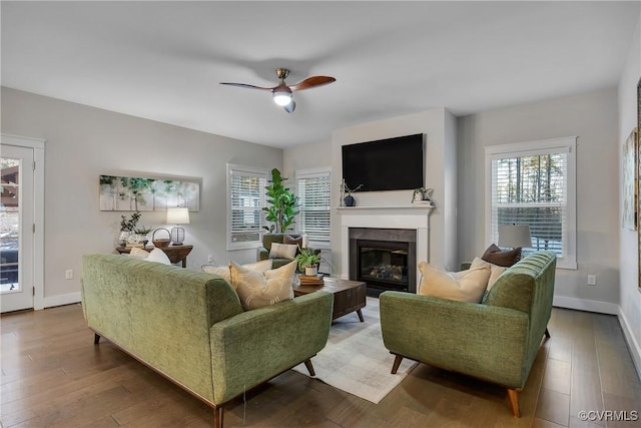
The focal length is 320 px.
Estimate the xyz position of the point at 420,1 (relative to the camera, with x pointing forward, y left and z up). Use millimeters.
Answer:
(2256, -693, 1476)

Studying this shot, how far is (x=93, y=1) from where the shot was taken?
225 centimetres

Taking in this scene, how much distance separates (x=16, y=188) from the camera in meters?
3.87

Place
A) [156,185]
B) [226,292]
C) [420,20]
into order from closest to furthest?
[226,292] → [420,20] → [156,185]

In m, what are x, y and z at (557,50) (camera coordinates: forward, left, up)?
(2.92, -2.13, 1.47)

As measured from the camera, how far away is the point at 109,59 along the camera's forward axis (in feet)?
10.1

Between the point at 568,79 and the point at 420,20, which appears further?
the point at 568,79

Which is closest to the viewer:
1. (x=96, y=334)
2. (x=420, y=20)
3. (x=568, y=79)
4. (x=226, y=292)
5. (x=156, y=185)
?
(x=226, y=292)

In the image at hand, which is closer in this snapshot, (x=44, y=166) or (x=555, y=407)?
(x=555, y=407)

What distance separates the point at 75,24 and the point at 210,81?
1.26m

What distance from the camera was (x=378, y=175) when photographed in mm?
5102

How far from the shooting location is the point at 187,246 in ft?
16.1

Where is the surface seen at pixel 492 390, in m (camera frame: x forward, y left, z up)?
(2.20, -1.16, -1.19)

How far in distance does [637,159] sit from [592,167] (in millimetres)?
1643

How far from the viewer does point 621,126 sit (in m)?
3.52

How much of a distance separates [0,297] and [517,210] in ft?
21.5

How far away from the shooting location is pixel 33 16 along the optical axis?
2.43m

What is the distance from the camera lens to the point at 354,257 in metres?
5.32

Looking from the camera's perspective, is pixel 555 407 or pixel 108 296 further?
pixel 108 296

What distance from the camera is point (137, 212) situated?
482 cm

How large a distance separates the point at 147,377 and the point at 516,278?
262 cm

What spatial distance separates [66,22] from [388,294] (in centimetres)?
321

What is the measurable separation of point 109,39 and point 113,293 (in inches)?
82.3
